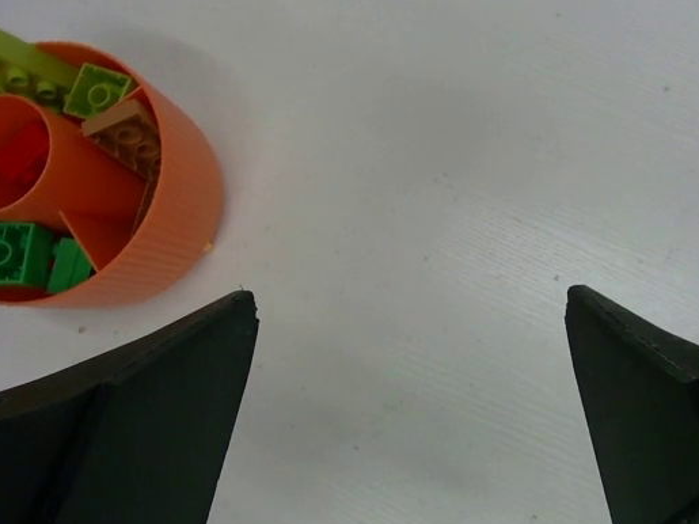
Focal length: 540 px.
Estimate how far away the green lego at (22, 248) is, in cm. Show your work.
Actual size ≈ 3.5 cm
Opposite edges: (22, 223), (22, 285)
Size in pixels = 285 - 223 = 62 px
Depth = focal length * actual size / size in pixels = 540 * 3.5 / 62 = 30.5 cm
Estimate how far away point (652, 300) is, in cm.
34.8
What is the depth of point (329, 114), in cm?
38.6
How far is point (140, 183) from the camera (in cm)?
34.3
